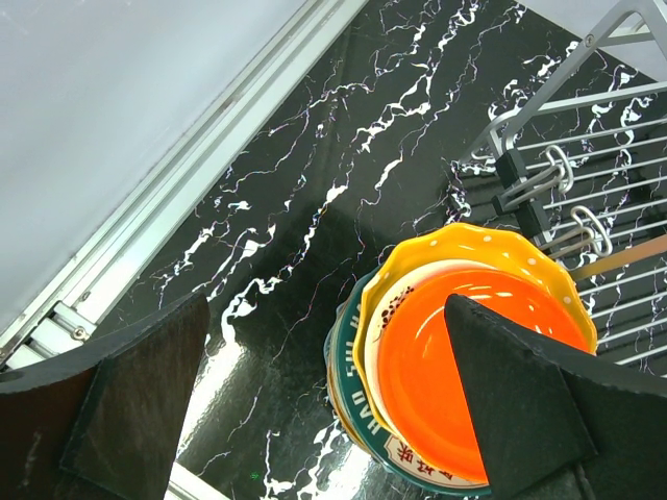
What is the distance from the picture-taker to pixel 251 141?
0.45 meters

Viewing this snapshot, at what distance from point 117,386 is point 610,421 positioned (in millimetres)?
92

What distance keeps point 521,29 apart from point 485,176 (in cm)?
24.5

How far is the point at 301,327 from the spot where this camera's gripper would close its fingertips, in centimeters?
25.5

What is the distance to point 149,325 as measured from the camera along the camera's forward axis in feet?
0.35

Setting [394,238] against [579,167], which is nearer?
[394,238]

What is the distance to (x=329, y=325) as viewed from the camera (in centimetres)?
40.0

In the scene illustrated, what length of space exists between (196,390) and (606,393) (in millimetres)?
362

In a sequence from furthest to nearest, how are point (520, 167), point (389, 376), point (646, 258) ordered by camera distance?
point (646, 258) > point (520, 167) > point (389, 376)

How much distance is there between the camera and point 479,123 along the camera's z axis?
49.6 cm

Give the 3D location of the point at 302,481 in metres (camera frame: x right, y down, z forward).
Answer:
(-0.028, 0.201, 0.356)

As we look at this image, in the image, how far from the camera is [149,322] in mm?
112

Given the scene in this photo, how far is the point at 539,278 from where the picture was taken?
344mm

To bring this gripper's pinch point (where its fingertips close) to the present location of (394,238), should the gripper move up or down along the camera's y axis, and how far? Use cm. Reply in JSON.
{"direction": "up", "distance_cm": 3.6}

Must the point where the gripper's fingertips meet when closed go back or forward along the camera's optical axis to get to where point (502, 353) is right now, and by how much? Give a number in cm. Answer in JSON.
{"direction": "back", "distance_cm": 4.6}

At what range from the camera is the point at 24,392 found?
0.06m

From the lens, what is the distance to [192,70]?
0.43 m

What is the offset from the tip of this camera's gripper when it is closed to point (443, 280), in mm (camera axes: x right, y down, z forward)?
(85, 1, 163)

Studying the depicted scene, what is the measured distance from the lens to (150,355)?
100 millimetres

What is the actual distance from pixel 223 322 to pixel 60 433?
0.33m

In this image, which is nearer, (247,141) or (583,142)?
(247,141)

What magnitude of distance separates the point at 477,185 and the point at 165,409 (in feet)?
1.43

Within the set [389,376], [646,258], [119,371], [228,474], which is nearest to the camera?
[119,371]

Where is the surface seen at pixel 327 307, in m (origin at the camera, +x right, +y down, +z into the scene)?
(-0.007, 0.054, 0.406)

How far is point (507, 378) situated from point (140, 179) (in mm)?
440

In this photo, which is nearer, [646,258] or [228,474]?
[228,474]

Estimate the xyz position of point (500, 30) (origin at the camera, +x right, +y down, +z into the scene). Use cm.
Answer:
(22.5, -30.4, 54.7)
